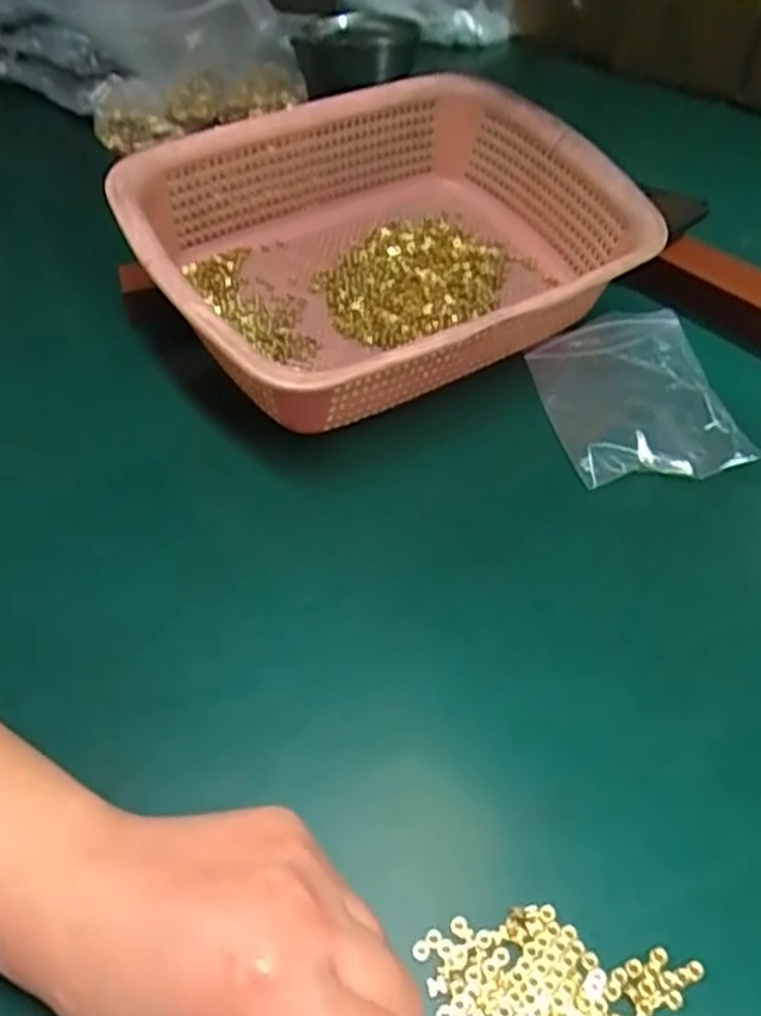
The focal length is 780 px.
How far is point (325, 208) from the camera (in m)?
0.45
